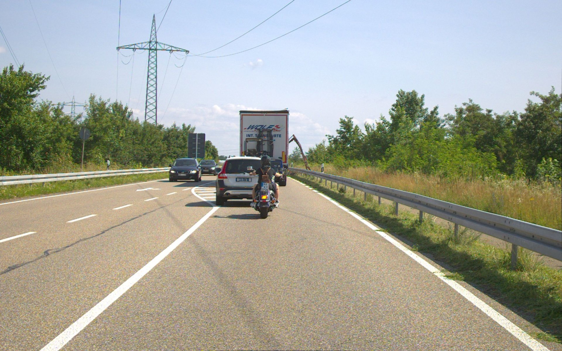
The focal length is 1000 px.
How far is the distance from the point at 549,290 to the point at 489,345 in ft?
8.14

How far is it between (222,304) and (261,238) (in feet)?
28.2

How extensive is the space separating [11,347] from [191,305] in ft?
8.64

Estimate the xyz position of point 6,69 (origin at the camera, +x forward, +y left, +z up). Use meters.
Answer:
(52.38, 14.23, 5.34)

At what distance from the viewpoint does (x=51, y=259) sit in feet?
47.7

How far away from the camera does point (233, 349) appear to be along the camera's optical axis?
26.5ft

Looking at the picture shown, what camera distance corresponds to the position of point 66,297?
422 inches

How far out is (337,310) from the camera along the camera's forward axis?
1004 cm

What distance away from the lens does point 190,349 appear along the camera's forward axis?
7921 millimetres

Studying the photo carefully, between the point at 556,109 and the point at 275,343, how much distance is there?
48.4 m

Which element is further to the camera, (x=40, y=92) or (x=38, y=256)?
(x=40, y=92)

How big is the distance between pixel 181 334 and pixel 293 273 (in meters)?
4.62

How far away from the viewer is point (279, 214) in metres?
26.6

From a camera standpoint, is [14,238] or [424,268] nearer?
[424,268]

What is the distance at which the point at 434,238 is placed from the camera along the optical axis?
17.8 m

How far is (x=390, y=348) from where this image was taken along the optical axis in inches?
319

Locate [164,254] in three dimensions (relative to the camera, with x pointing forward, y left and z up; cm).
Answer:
(1541, 175, -127)

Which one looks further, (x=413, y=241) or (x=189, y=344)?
(x=413, y=241)

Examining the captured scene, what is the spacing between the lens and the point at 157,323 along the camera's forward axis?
365 inches

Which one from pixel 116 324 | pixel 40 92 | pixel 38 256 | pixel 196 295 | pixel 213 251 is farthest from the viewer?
pixel 40 92

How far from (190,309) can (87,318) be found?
3.64ft

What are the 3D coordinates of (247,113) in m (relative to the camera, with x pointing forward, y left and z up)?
(52.60, 1.66, 3.03)

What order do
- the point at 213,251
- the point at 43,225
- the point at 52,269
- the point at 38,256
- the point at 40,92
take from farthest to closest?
the point at 40,92 → the point at 43,225 → the point at 213,251 → the point at 38,256 → the point at 52,269
